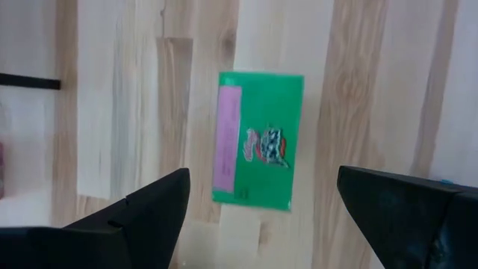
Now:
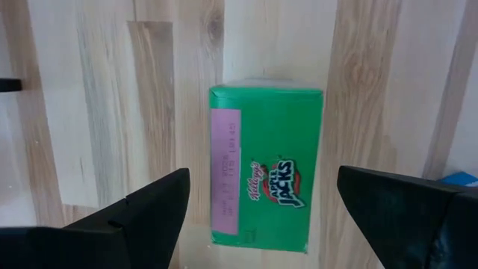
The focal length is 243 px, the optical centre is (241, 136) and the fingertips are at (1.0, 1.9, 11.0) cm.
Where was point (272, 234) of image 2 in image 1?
[261, 191]
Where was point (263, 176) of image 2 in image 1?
[256, 140]
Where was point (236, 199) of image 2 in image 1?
[234, 159]
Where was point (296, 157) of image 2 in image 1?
[282, 126]
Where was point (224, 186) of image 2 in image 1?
[225, 149]
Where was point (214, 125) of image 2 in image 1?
[220, 101]
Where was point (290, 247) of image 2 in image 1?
[276, 205]
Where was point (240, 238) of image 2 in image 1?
[236, 195]
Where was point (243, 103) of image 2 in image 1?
[243, 83]
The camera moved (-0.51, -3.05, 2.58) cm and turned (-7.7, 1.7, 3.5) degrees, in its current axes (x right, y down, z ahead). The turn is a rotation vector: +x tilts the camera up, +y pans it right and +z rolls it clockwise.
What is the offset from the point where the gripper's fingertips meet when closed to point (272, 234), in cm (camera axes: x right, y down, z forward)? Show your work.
In image 1: (261, 191)
Lens distortion: small
Without the rotation = (261, 191) rotated by (7.7, -1.7, -3.5) degrees = (256, 156)
Disparity in y = 156 - 234 = -78 px
Pixels from centre = 156 - 136 = 20 px
Depth = (focal length · move down - pixels from centre · move ahead) / disparity = (243 · (-3.05) - 20 · 2.58) / (-78) = (-741.15 - 51.6) / (-78) = -792.75 / (-78) = 10.2 cm
Right of the camera = (x - centre x) · depth / focal length = (272 - 241) · 10.2 / 243 = 1.3 cm
Down from the camera = (y - centre y) · depth / focal length = (234 - 136) · 10.2 / 243 = 4.1 cm
From the fingertips = (right, down, depth) - fingertips = (1.3, 4.1, 10.2) - (1.0, 1.9, 11.0) = (0.3, 2.2, -0.8) cm
Between the fingers? no
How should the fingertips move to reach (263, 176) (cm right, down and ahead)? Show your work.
In image 1: (256, 140)
Lens distortion: small
Without the rotation = (256, 140) rotated by (7.7, -1.7, -3.5) degrees = (248, 107)
Disparity in y = 107 - 176 = -69 px
Pixels from centre = 107 - 136 = -29 px
Depth = (focal length · move down - pixels from centre · move ahead) / disparity = (243 · (-3.05) - (-29) · 2.58) / (-69) = (-741.15 - (-74.82)) / (-69) = -666.33 / (-69) = 9.7 cm
Right of the camera = (x - centre x) · depth / focal length = (263 - 241) · 9.7 / 243 = 0.9 cm
Down from the camera = (y - centre y) · depth / focal length = (176 - 136) · 9.7 / 243 = 1.6 cm
From the fingertips = (right, down, depth) - fingertips = (0.9, 1.6, 9.7) - (1.0, 1.9, 11.0) = (-0.1, -0.3, -1.3) cm
Between the fingers? yes
